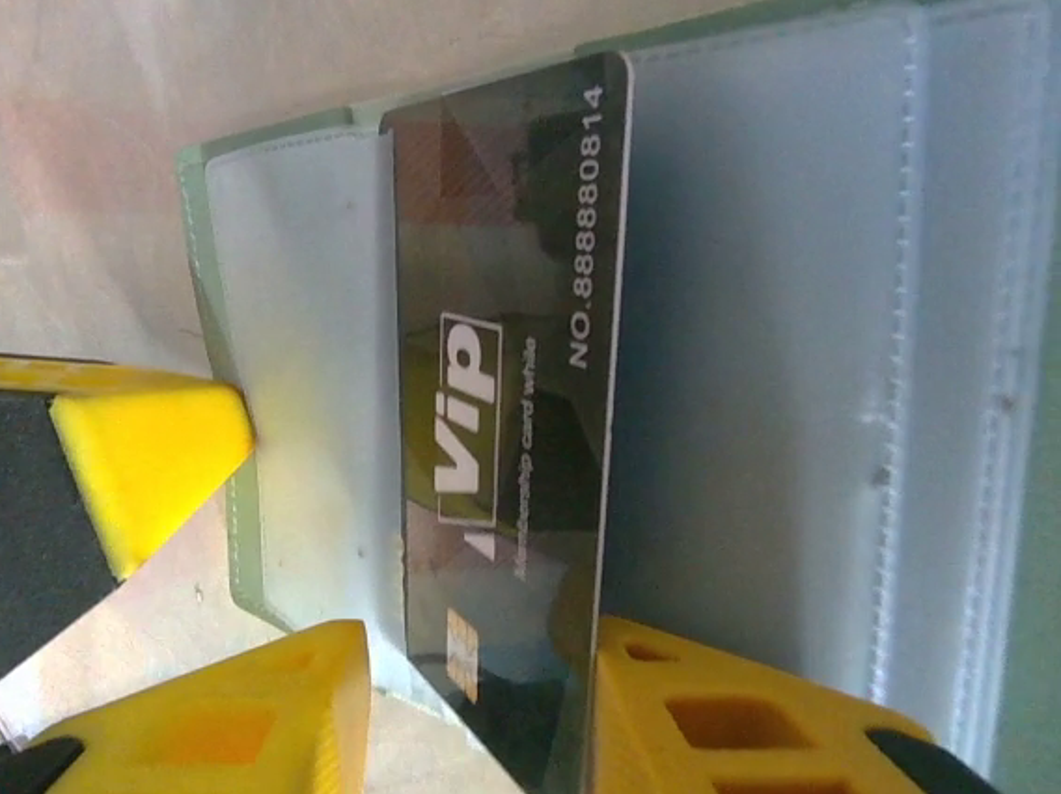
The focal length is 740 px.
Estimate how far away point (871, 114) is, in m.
0.06
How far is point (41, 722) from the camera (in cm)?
33.8
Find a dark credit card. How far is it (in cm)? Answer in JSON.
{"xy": [508, 166], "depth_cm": 7.9}
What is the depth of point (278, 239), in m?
0.14
